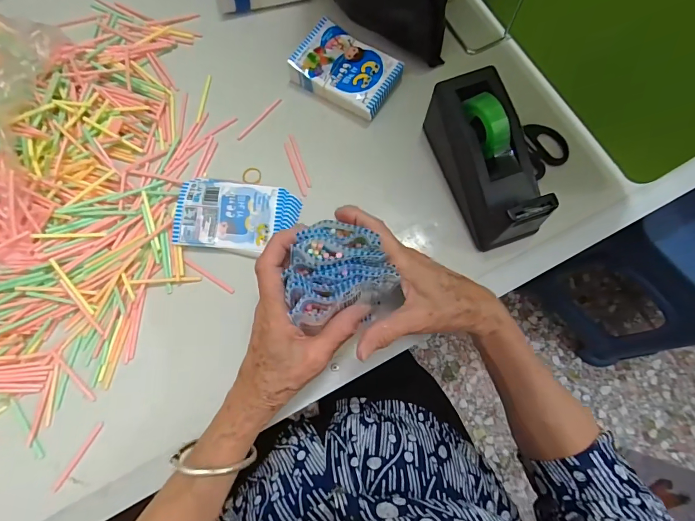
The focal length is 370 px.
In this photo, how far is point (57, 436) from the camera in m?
0.333

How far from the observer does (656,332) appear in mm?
774

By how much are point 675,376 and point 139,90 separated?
1290mm

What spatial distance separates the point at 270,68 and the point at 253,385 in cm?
35.2

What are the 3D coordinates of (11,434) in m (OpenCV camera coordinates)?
(-0.301, 0.156, 0.333)

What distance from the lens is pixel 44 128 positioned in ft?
1.222

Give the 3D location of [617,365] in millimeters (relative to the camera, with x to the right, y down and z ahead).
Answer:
(690, 267, 948)

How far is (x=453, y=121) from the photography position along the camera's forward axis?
1.108 feet

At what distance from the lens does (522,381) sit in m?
0.304

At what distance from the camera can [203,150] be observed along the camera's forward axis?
0.401 m

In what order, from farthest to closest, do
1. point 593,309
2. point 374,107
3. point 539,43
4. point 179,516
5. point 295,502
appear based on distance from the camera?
point 593,309 → point 539,43 → point 374,107 → point 295,502 → point 179,516

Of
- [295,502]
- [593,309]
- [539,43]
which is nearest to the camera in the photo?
[295,502]

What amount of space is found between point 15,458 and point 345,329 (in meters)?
0.319

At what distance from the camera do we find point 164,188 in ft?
1.274

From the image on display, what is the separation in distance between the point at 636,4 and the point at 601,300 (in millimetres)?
792

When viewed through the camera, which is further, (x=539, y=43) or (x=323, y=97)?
(x=539, y=43)

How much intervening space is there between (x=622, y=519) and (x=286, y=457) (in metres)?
0.295

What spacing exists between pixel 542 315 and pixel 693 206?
0.410 m

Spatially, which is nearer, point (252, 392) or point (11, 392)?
point (252, 392)

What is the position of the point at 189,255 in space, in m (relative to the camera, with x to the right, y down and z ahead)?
(-0.157, -0.005, 0.368)

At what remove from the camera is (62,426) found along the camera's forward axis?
0.334 metres

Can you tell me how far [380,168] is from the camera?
391 mm

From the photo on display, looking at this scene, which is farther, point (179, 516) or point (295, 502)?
point (295, 502)
